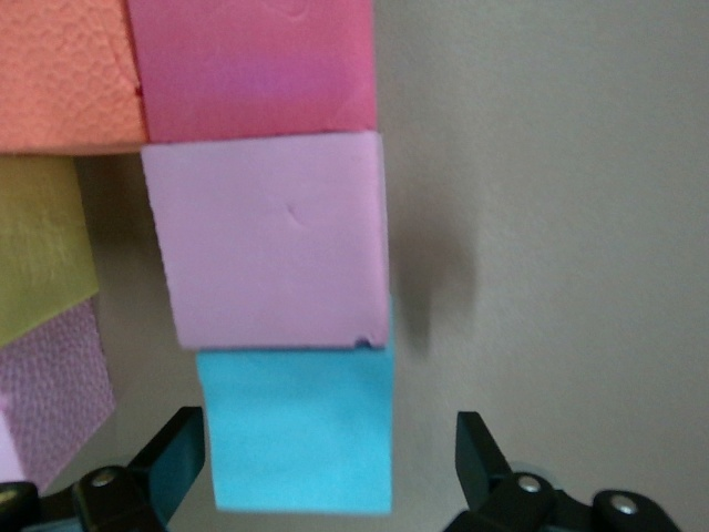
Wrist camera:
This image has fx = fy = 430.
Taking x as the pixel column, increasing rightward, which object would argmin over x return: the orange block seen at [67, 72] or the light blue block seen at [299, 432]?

The orange block

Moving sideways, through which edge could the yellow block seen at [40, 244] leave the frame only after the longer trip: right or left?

Right

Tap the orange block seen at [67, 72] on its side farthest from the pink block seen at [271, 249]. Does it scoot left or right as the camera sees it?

Right

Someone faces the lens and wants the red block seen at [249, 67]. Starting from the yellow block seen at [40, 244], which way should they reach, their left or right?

Left

